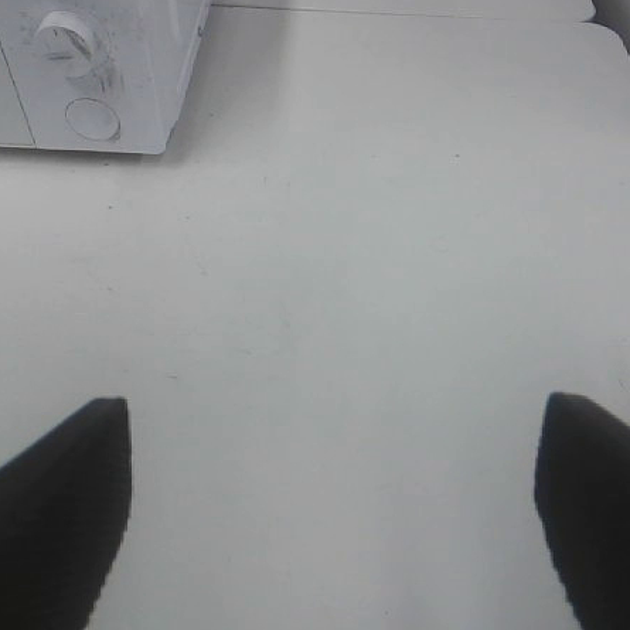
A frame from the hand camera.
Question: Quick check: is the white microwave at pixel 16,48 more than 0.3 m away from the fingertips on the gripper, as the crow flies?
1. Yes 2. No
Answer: 1

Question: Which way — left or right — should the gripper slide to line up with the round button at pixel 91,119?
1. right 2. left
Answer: 2

